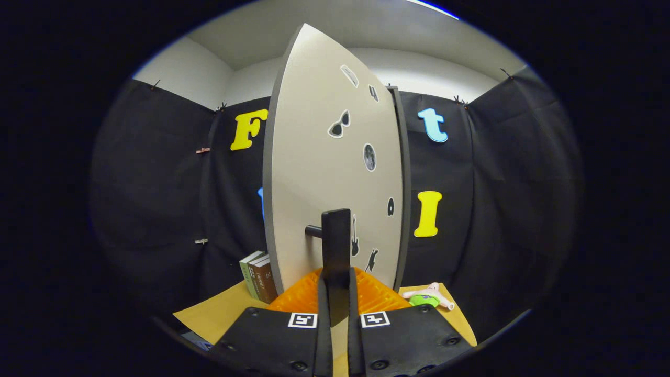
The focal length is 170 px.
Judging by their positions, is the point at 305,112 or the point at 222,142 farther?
the point at 222,142

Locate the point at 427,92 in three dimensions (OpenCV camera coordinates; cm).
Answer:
(59.2, -78.9, 84.0)

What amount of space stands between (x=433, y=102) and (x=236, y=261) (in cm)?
169.6

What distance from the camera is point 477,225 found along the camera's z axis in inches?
30.37

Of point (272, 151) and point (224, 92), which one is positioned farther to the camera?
point (224, 92)

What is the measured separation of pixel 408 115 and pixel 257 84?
1.12 m

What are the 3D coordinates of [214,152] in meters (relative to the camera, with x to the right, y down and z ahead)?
(-0.802, -0.319, 0.857)

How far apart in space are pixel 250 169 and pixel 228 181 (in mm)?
174

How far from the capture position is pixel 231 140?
85.8 centimetres

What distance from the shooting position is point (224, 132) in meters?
0.86

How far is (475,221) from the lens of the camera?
789 mm

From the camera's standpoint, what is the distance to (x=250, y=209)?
0.84 metres

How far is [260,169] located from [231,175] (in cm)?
21.1

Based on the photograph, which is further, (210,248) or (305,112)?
(210,248)

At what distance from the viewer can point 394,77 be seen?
2.824 ft

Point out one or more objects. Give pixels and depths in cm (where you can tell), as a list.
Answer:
- toy (429,297)
- cabinet door (324,173)
- door handle (335,246): 12.7 cm

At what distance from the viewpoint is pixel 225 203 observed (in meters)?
0.84

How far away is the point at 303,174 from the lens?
0.15m
